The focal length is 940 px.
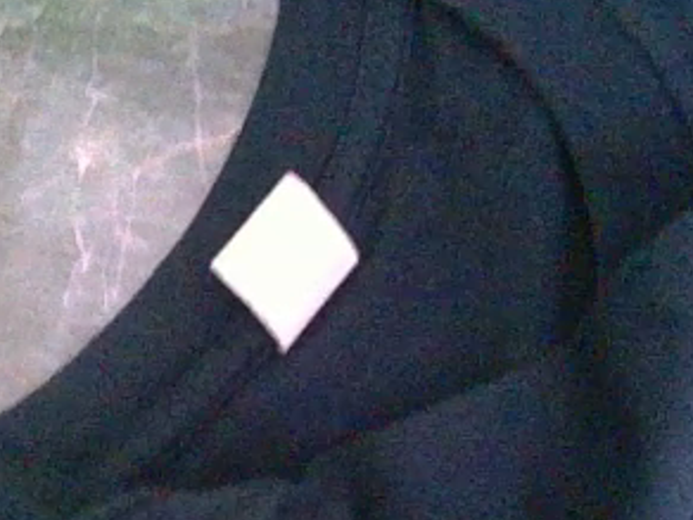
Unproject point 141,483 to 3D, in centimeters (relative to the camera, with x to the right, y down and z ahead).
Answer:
(-4.2, 4.5, 18.4)

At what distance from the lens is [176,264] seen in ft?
0.638

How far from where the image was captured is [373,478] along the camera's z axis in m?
0.182

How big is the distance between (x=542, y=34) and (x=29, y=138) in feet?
0.358

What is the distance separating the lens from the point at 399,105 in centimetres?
20.4

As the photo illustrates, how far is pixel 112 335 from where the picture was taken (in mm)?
191

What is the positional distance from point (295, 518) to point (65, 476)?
0.047 metres

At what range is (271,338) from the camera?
19.2 cm

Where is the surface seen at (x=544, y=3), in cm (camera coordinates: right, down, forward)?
(3.9, -5.1, 19.5)

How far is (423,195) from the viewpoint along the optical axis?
7.95 inches

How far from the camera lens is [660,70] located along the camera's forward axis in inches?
7.60

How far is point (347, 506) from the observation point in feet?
0.601

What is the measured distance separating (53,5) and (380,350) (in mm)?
104

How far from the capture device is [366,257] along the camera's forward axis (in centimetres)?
19.9

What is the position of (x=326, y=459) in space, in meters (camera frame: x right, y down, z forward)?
(-0.004, 0.040, 0.186)

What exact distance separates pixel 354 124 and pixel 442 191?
24mm

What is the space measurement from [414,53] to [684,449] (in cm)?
9.6

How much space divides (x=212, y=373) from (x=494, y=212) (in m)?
0.067
